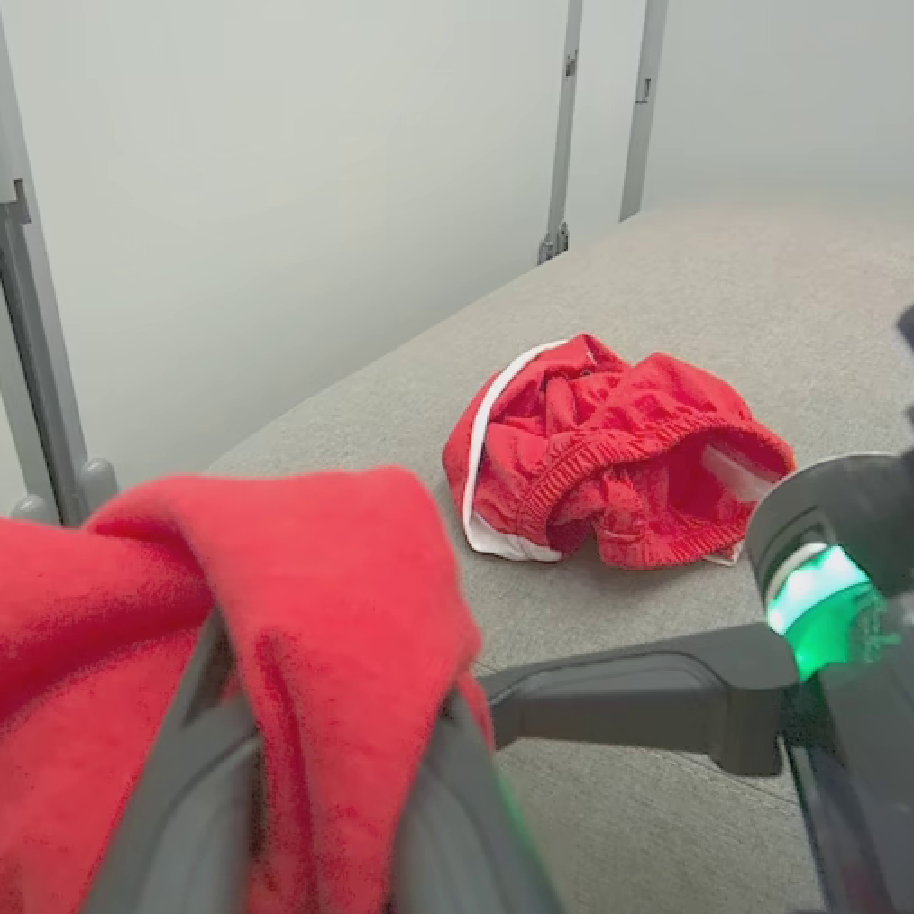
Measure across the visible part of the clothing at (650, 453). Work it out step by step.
Actual size ≈ 17.6 cm
Edge pixels: (448, 440), (793, 463)
Size in the image = sqrt((793 - 448)^2 + (463 - 440)^2) = 346 px
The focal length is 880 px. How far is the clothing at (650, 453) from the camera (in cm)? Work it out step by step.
Depth = focal length * actual size / size in the image = 880 * 17.6 / 346 = 44.8 cm
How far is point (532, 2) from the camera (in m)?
1.229
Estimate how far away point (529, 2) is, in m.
1.221
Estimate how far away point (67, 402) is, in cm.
79.6
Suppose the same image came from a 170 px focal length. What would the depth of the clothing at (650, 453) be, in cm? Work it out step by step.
Depth = focal length * actual size / size in the image = 170 * 17.6 / 346 = 8.6 cm
